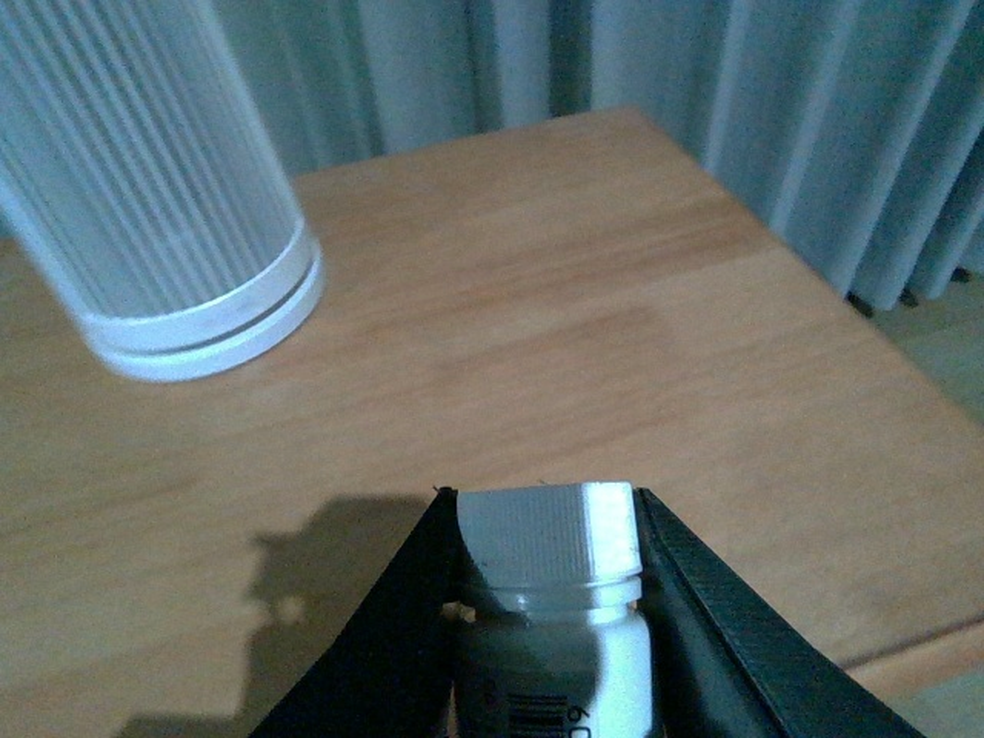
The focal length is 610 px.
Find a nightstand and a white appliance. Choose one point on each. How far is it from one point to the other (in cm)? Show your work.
Nightstand: pixel (538, 306), depth ≈ 30.5 cm
White appliance: pixel (156, 199), depth ≈ 23.7 cm
Offset in the image plane ≈ 15.8 cm
Depth offset = 30.5 - 23.7 = 6.8 cm
Distance = √(offset in the image plane² + depth offset²) = √(15.8² + 6.8²) = 17.2 cm
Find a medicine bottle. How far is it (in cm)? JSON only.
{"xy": [603, 671], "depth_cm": 7.6}
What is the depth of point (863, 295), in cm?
94.8
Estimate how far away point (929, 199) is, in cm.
79.9
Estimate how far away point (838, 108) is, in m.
0.70
